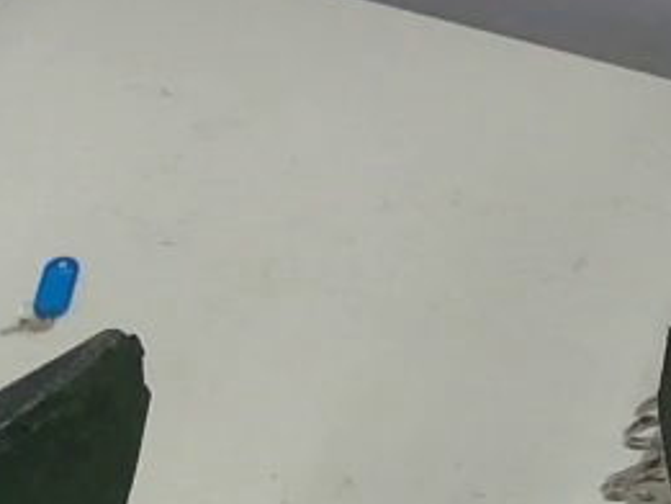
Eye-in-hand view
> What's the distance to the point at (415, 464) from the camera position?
About 54.4 cm
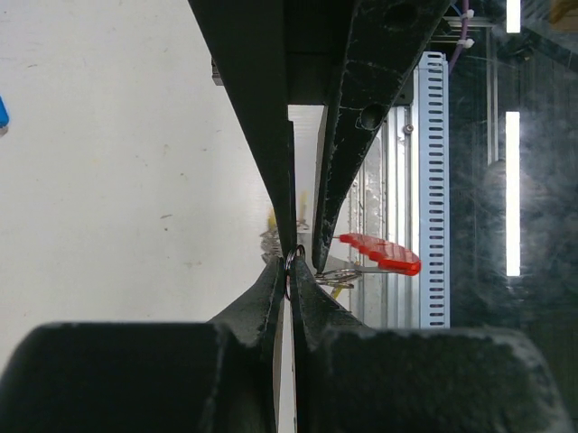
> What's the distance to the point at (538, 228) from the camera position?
About 44.8 cm
